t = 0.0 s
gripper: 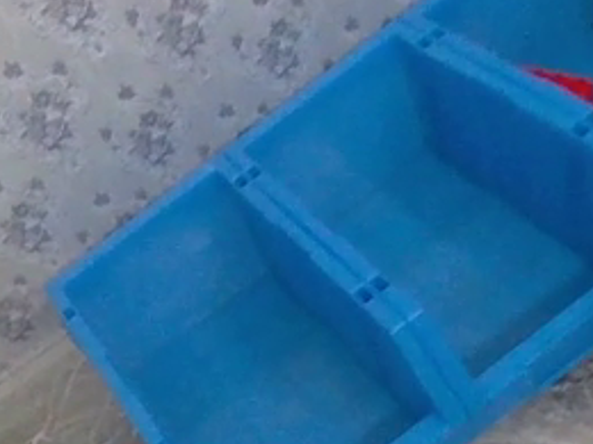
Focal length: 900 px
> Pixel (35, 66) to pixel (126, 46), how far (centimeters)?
6.6 cm
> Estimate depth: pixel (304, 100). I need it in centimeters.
63.5 cm
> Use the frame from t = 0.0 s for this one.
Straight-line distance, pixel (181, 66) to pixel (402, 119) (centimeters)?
16.4 cm
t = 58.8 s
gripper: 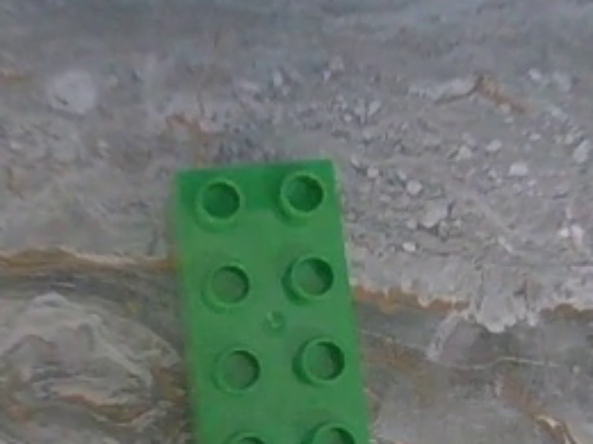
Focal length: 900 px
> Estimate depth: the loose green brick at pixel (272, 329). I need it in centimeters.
17.0 cm
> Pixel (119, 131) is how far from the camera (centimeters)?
19.3 cm
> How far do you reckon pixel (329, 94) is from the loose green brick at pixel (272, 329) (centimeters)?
6.1 cm
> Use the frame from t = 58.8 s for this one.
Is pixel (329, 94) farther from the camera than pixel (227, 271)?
yes
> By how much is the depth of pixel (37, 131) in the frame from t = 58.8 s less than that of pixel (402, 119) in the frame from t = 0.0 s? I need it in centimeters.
49.2 cm
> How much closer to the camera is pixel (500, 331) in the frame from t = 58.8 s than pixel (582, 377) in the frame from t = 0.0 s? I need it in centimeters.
35.8 cm
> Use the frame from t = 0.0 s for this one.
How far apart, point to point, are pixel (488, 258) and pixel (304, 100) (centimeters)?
16.5 cm
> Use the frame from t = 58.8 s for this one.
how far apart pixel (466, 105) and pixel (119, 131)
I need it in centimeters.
7.8 cm
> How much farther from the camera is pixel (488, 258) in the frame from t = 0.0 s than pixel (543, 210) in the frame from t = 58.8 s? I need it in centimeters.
42.3 cm
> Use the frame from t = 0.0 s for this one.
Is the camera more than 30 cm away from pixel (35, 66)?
yes
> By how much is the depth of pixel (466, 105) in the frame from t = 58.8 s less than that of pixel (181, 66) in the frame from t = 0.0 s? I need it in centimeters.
45.0 cm
